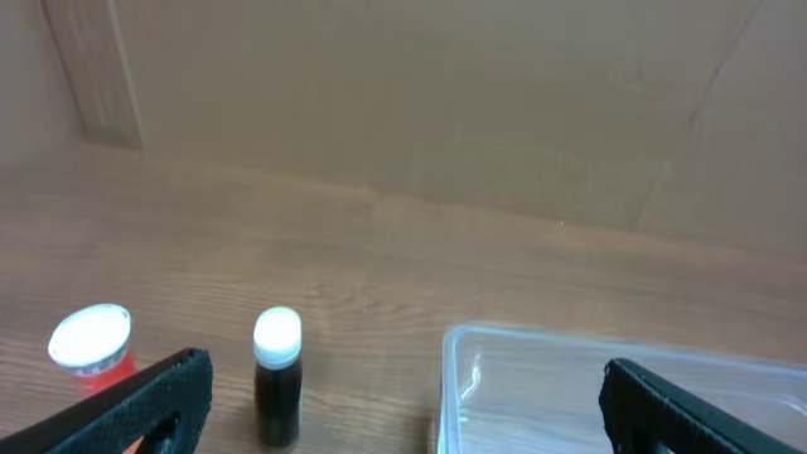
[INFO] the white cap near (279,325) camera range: 266 mm
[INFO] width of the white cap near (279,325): 29 mm
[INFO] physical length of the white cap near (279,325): 41 mm
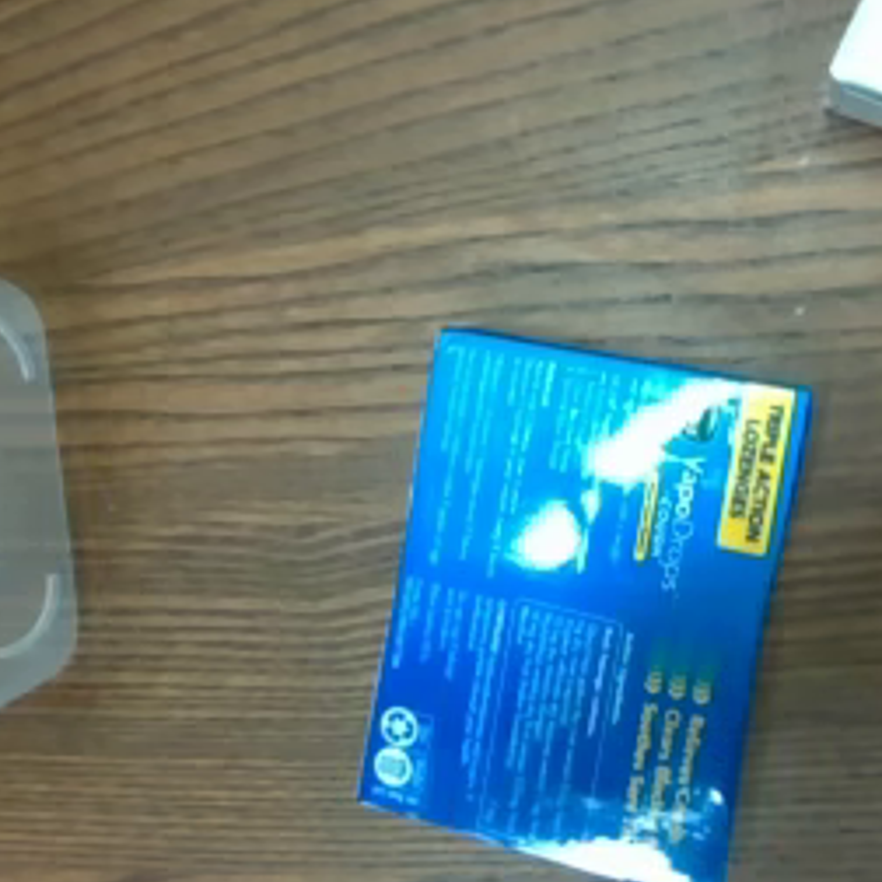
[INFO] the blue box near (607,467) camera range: 243 mm
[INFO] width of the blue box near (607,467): 78 mm
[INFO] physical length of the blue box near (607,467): 110 mm
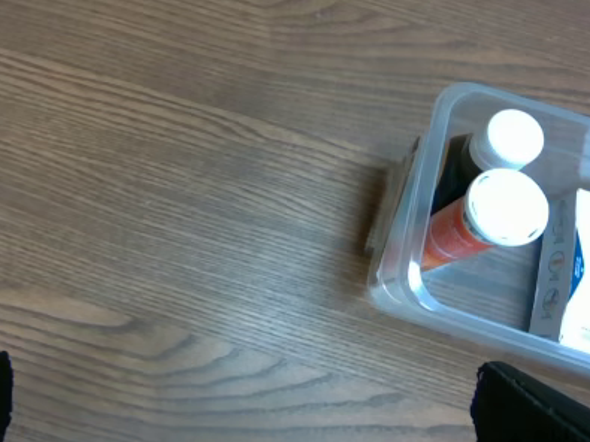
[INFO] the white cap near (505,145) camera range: 241 mm
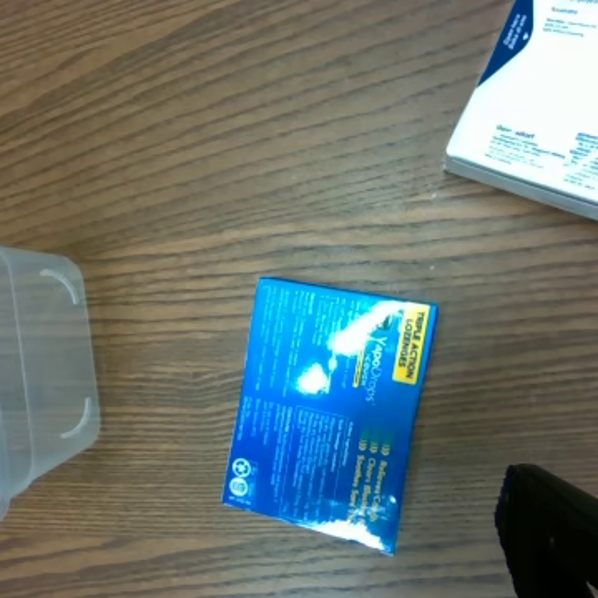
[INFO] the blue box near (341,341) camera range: 240 mm
